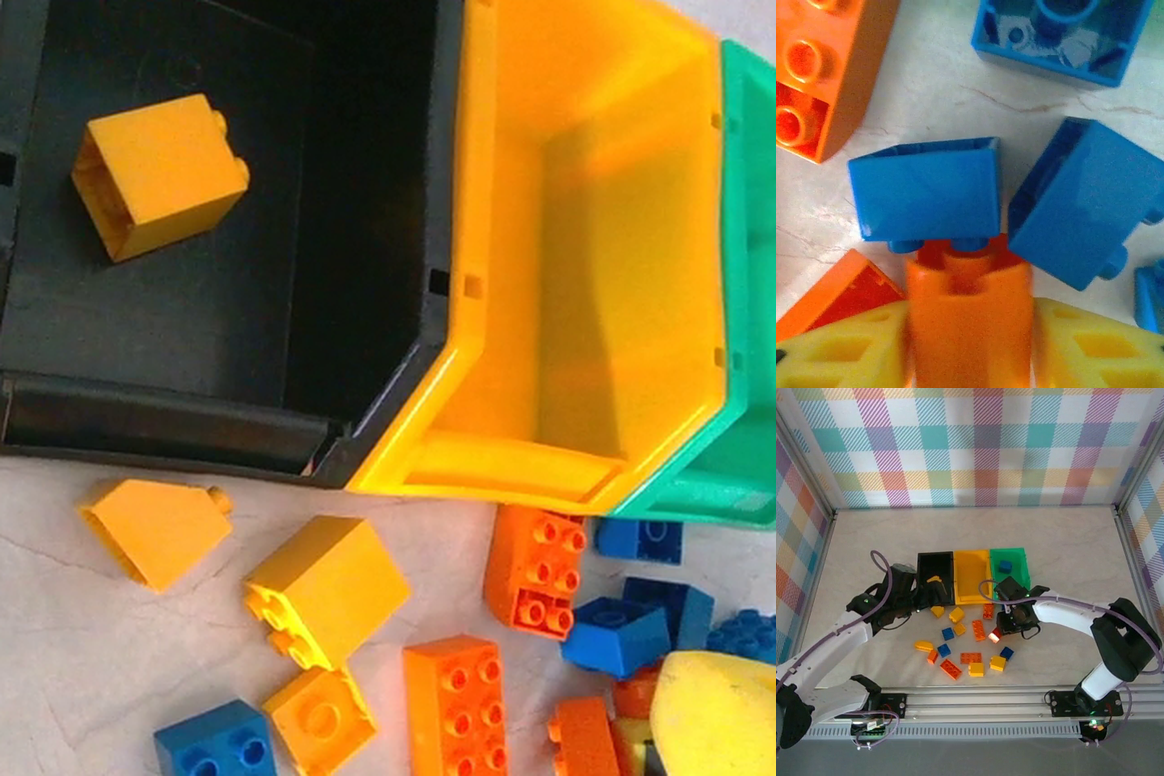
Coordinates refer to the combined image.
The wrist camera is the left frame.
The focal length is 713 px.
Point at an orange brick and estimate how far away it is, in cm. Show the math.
Location: (456, 730)
Opposite edges: (407, 737), (504, 731)
Size in pixels = √((504 - 407)² + (737 - 731)²) = 97 px
True size ≈ 3.6 cm
Distance from the camera = focal length · true size / size in pixels = 713 · 3.6 / 97 = 26.5 cm
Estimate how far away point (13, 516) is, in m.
0.211
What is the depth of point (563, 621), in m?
0.286
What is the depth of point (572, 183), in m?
0.313
